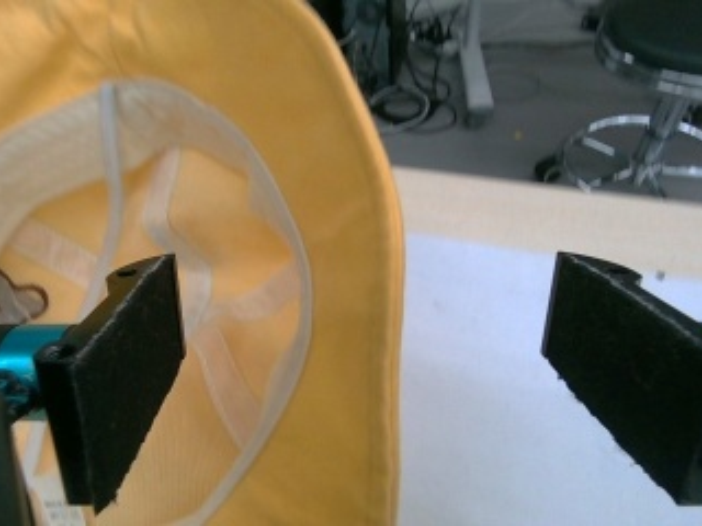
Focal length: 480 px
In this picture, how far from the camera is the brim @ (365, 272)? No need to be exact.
93 millimeters

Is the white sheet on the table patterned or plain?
Plain, no visible pattern

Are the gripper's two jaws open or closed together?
The gripper's jaws are open, with a wide gap between them.

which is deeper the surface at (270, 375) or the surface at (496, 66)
the surface at (496, 66)

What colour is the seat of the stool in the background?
The stool's seat is black or very dark.

